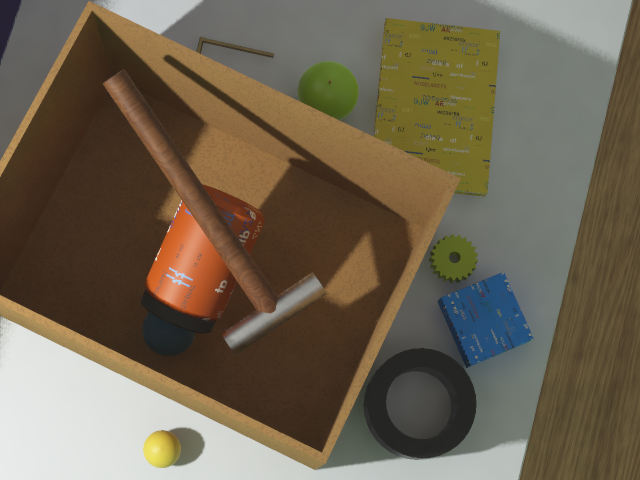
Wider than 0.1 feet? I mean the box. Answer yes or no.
Yes
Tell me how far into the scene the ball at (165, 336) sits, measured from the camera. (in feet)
5
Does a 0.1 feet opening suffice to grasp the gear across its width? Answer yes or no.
No
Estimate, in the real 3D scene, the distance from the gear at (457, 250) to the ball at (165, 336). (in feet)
1
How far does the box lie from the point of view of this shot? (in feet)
5
